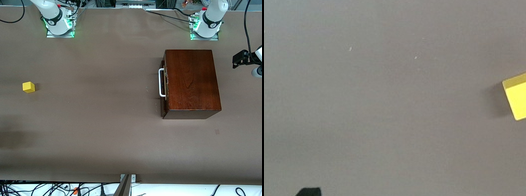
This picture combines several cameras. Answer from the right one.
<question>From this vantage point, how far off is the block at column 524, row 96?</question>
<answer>around 0.520 m</answer>
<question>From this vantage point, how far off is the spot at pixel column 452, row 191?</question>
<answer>around 0.629 m</answer>
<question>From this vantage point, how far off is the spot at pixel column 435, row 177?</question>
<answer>around 0.627 m</answer>
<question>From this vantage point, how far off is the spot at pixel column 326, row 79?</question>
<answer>around 0.614 m</answer>
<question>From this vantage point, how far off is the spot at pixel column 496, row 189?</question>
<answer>around 0.614 m</answer>
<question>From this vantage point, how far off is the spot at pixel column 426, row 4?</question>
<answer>around 0.552 m</answer>
